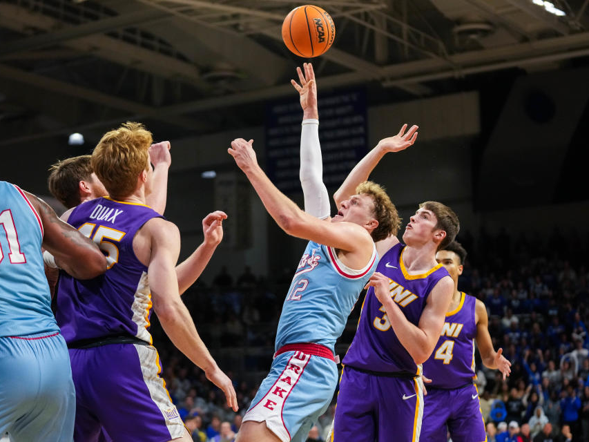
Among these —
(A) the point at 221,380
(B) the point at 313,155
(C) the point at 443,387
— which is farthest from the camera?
(C) the point at 443,387

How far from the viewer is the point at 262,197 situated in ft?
14.2

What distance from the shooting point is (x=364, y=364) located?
5.35 meters

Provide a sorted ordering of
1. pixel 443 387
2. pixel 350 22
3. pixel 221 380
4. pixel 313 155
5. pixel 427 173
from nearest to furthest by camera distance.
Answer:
pixel 221 380
pixel 313 155
pixel 443 387
pixel 350 22
pixel 427 173

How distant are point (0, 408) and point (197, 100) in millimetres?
20796

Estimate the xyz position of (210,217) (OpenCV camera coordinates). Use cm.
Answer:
(-48, -2, 445)

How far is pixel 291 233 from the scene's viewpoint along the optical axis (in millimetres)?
4289

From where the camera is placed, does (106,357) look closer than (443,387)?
Yes

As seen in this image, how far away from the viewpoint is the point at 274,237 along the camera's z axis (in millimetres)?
26321

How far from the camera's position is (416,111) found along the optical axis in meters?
21.6

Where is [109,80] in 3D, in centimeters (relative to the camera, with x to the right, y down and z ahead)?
(-559, -425, 2324)

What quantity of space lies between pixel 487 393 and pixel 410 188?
31.6ft

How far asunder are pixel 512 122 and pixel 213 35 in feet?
28.2

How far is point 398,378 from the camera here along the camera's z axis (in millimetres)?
5274

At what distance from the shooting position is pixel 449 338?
263 inches

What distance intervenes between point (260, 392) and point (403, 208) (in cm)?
2051

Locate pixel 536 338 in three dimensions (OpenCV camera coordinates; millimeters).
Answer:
(5567, 2697, 17871)

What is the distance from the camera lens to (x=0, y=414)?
322 cm

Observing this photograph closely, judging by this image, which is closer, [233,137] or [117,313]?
[117,313]

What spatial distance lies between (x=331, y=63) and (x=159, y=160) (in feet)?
59.3

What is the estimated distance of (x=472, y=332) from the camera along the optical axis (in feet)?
22.6

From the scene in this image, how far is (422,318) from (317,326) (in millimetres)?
1146
